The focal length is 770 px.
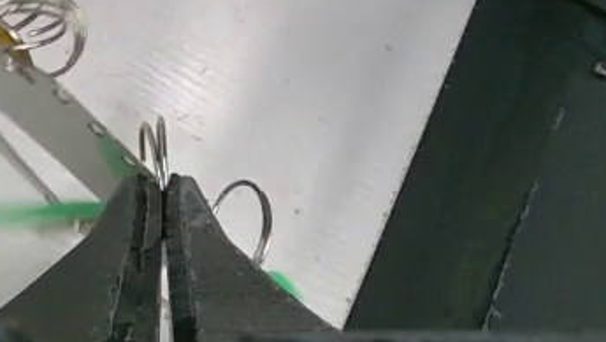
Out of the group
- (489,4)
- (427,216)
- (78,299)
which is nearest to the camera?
(78,299)

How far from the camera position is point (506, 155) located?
16.09 inches

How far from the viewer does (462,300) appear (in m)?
0.39

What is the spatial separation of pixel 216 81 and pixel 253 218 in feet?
0.22

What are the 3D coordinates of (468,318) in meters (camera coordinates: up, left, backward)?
(-0.068, -0.075, -0.386)

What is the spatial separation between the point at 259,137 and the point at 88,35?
0.10m

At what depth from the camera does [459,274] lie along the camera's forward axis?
38.8 centimetres

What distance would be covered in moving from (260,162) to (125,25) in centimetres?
9.3

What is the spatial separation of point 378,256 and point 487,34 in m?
0.14

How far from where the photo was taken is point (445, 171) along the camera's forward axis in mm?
396

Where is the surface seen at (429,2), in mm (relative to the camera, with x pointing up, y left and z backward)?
(89, -65, -411)

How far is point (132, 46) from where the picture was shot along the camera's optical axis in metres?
0.36

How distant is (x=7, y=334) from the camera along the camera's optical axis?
3.4 centimetres

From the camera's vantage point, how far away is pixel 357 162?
1.254 ft

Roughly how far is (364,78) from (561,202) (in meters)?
0.12

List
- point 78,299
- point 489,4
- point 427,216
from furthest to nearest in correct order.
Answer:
point 489,4 > point 427,216 > point 78,299

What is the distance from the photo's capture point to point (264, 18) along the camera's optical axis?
38.0cm

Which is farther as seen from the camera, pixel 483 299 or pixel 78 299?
pixel 483 299

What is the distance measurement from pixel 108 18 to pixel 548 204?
239mm

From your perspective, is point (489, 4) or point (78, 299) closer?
point (78, 299)

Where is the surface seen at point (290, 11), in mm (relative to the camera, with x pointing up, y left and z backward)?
(81, 7, -385)

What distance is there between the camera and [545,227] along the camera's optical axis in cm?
40.8
